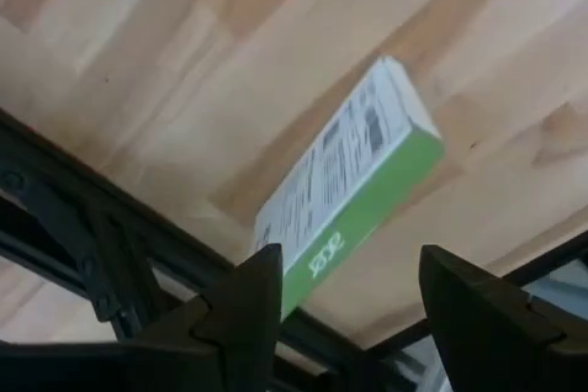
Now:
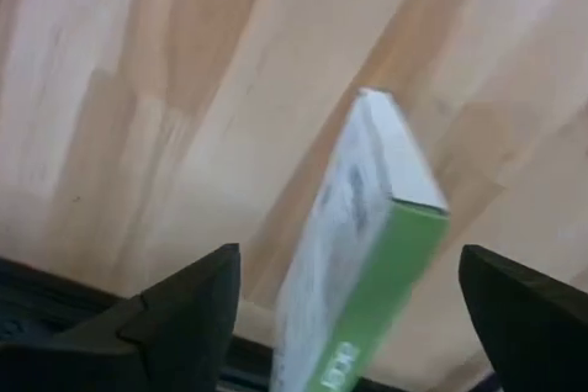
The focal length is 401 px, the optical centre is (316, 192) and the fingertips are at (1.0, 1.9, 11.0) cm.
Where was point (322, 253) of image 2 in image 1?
[324, 170]
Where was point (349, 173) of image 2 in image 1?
[364, 111]
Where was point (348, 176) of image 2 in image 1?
[362, 114]
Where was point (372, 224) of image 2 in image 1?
[391, 141]
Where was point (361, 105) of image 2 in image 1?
[383, 65]
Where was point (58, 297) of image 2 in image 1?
[58, 166]
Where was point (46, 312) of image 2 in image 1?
[47, 173]
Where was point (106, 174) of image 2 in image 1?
[141, 65]
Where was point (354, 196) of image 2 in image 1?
[368, 127]
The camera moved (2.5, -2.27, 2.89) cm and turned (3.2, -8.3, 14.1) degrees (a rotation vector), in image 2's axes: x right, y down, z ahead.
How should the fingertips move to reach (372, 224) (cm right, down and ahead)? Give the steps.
Match in image 1: (391, 141)
Lens distortion: small
Without the rotation = (391, 141) rotated by (-3.2, 8.3, -14.1) degrees = (439, 138)
Parallax in y = 138 − 224 = -86 px
Pixels from centre = 138 − 192 = -54 px
Depth = (focal length × move down − pixels from centre × move ahead) ÷ parallax = (401 × (-2.27) − (-54) × 2.89) ÷ (-86) = (-910.27 − (-156.06)) ÷ (-86) = -754.21 ÷ (-86) = 8.8 cm
Right of the camera = (x − centre x) × depth ÷ focal length = (372 − 316) × 8.8 ÷ 401 = 1.2 cm
Down from the camera = (y − centre y) × depth ÷ focal length = (224 − 192) × 8.8 ÷ 401 = 0.7 cm
From the fingertips = (right, down, depth) − fingertips = (1.2, 0.7, 8.8) − (1.0, 1.9, 11.0) = (0.2, -1.2, -2.2) cm
Would the fingertips close on that exact spot? no
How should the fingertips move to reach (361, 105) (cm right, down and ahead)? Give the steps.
Match in image 1: (383, 65)
Lens distortion: small
Without the rotation = (383, 65) rotated by (-3.2, 8.3, -14.1) degrees = (411, 66)
Parallax in x = 411 − 361 = 50 px
Pixels from centre = 411 − 316 = 95 px
Depth = (focal length × move right − pixels from centre × move ahead) ÷ parallax = (401 × 2.5 − 95 × 2.89) ÷ 50 = (1002.5 − 274.55) ÷ 50 = 727.95 ÷ 50 = 14.6 cm
Right of the camera = (x − centre x) × depth ÷ focal length = (361 − 316) × 14.6 ÷ 401 = 1.6 cm
Down from the camera = (y − centre y) × depth ÷ focal length = (105 − 192) × 14.6 ÷ 401 = -3.2 cm
From the fingertips = (right, down, depth) − fingertips = (1.6, -3.2, 14.6) − (1.0, 1.9, 11.0) = (0.6, -5.1, 3.6) cm
Would the fingertips close on that exact spot? no
